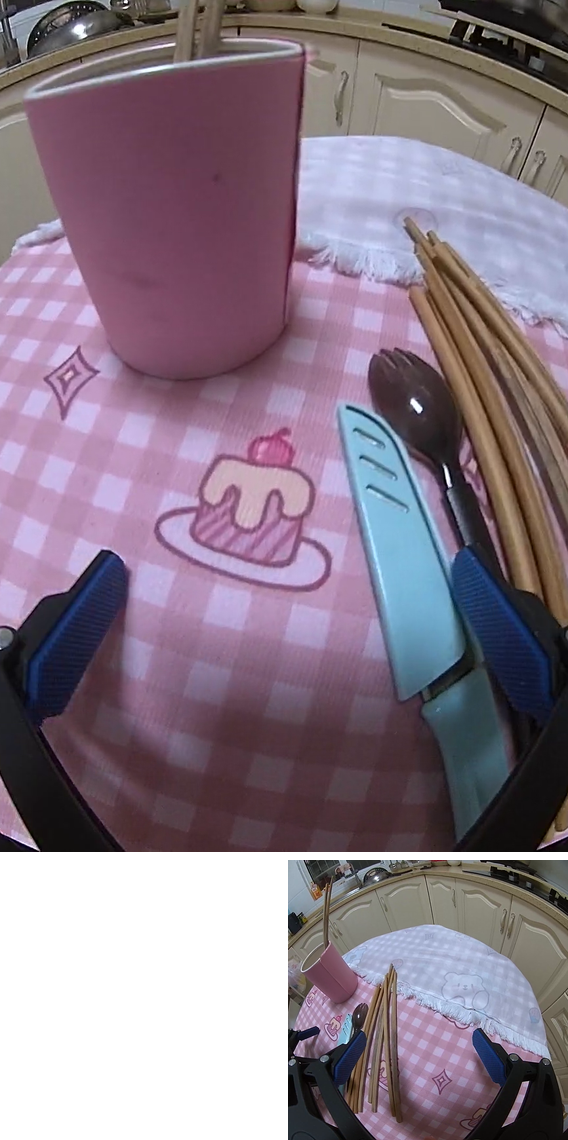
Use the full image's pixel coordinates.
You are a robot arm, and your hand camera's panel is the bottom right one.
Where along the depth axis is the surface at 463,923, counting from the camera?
around 31.4 inches
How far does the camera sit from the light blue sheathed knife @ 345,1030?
around 8.0 inches
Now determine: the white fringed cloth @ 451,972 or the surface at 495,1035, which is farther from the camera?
the white fringed cloth @ 451,972
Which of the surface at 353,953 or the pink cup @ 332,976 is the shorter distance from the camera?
the pink cup @ 332,976
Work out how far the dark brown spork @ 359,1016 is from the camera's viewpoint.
around 8.4 inches
